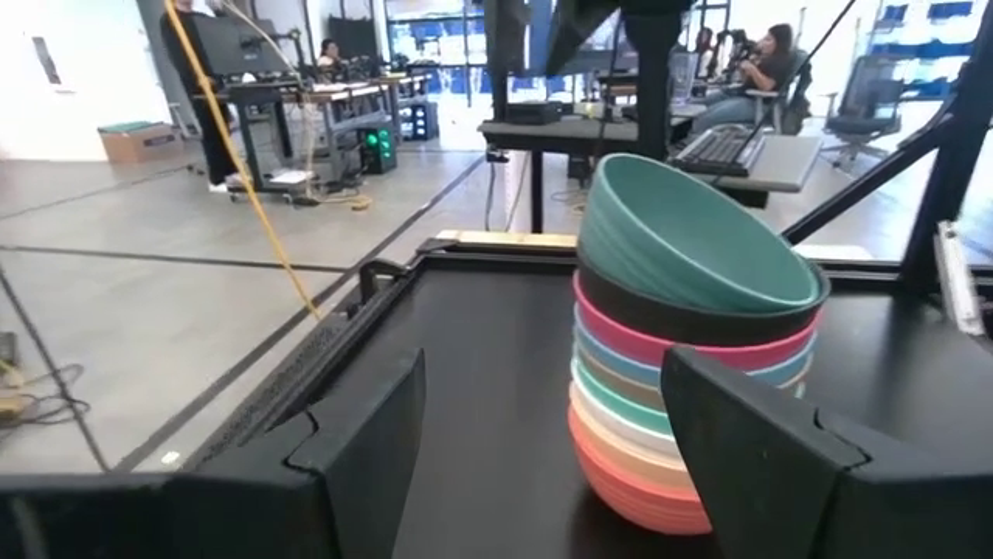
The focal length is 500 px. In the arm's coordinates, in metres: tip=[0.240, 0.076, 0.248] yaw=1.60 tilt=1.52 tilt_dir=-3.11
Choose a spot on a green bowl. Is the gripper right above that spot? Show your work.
Green bowl: pixel (683, 233)
Spot straight below the gripper: below the picture
Error right in the picture ≈ 0.119 m
Error up in the picture ≈ 0.254 m
Picture right, in the arm's axes = (cos(yaw), sin(yaw)) = (cos(1.60), sin(1.60)) = (-0.029, 1.000)
Picture up, in the arm's axes = (-sin(yaw), cos(yaw)) = (-1.000, -0.029)
Move = error right · picture right + error up · picture up = 0.119 · (-0.029, 1.000) + 0.254 · (-1.000, -0.029) = (-0.257, 0.112) m
New position = tip + move = (0.240, 0.076) + (-0.257, 0.112) = (-0.017, 0.188) m
Distance to move = √((-0.257)² + 0.112²) = 0.280 m
Lined up (within 0.02 m)? 0.280 ≥ 0.02, so no
